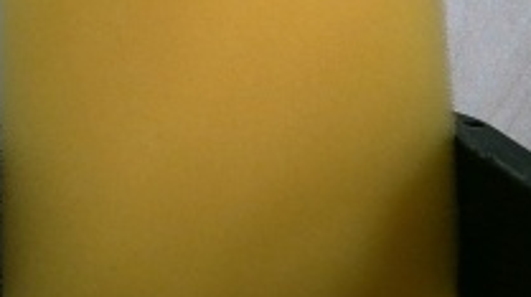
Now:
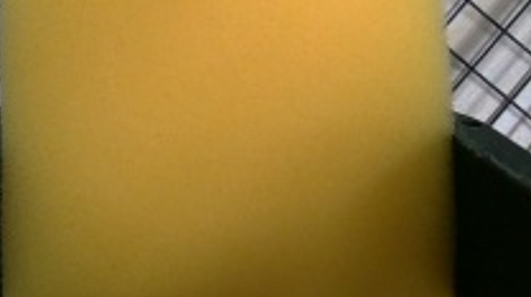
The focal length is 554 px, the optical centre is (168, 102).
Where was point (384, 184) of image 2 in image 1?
moved
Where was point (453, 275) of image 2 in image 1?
on the gripper
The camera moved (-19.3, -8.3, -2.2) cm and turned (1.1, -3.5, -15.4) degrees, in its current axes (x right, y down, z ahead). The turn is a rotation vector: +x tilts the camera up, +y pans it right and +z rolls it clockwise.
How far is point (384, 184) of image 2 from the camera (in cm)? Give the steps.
Match in image 1: it moved, so can't triangulate
Estimated depth ≈ 8.1 cm
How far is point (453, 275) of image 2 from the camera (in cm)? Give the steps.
Match in image 1: it moves with the camera, so can't triangulate
Estimated depth ≈ 8.2 cm
